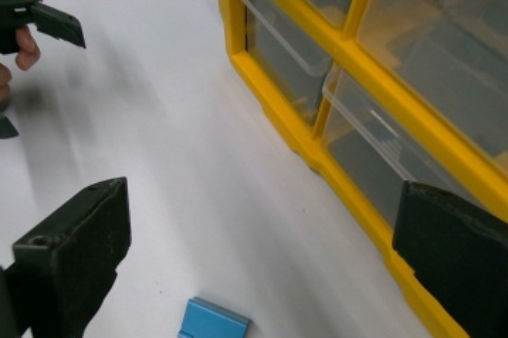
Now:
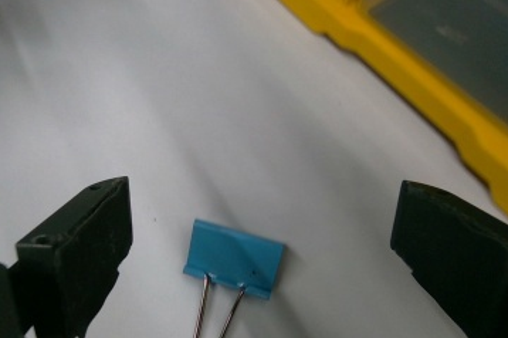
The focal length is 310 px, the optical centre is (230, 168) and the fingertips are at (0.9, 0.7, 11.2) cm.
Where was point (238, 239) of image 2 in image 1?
[217, 317]
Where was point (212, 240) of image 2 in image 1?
[199, 315]
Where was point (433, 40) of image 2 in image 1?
[366, 181]
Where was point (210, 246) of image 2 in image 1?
[198, 319]
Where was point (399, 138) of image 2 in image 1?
[344, 245]
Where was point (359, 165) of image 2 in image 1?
[312, 264]
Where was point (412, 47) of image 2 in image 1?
[354, 181]
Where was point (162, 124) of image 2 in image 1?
[171, 216]
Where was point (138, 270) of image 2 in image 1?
[145, 329]
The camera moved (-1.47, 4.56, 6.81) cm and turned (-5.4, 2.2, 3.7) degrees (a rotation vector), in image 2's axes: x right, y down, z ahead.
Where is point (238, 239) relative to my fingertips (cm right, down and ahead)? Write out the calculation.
Same point in image 1: (217, 317)
Lens distortion: small
Corrected for the turn = (217, 317) rotated by (5.4, -2.2, -3.7) degrees = (214, 284)
Disparity in y = 284 − 239 = 45 px
Pixels from centre = 284 − 168 = 116 px
Depth = (focal length × move down − pixels from centre × move ahead) ÷ disparity = (310 × 4.56 − 116 × 6.81) ÷ 45 = (1413.6 − 789.96) ÷ 45 = 623.64 ÷ 45 = 13.9 cm
Right of the camera = (x − centre x) × depth ÷ focal length = (238 − 230) × 13.9 ÷ 310 = 0.4 cm
Down from the camera = (y − centre y) × depth ÷ focal length = (239 − 168) × 13.9 ÷ 310 = 3.2 cm
From the fingertips = (right, down, depth) − fingertips = (0.4, 3.2, 13.9) − (0.9, 0.7, 11.2) = (-0.5, 2.5, 2.7) cm
If I closed now, would that point be between the fingertips? no
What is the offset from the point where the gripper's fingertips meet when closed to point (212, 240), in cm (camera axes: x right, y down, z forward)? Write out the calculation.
Same point in image 1: (199, 315)
Lens distortion: small
Corrected for the turn = (199, 315) rotated by (5.4, -2.2, -3.7) degrees = (197, 283)
Disparity in y = 283 − 240 = 43 px
Pixels from centre = 283 − 168 = 115 px
Depth = (focal length × move down − pixels from centre × move ahead) ÷ disparity = (310 × 4.56 − 115 × 6.81) ÷ 43 = (1413.6 − 783.15) ÷ 43 = 630.45 ÷ 43 = 14.7 cm
Right of the camera = (x − centre x) × depth ÷ focal length = (212 − 230) × 14.7 ÷ 310 = -0.9 cm
Down from the camera = (y − centre y) × depth ÷ focal length = (240 − 168) × 14.7 ÷ 310 = 3.4 cm
From the fingertips = (right, down, depth) − fingertips = (-0.9, 3.4, 14.7) − (0.9, 0.7, 11.2) = (-1.8, 2.7, 3.5) cm
If I closed now, would that point be between the fingertips? no
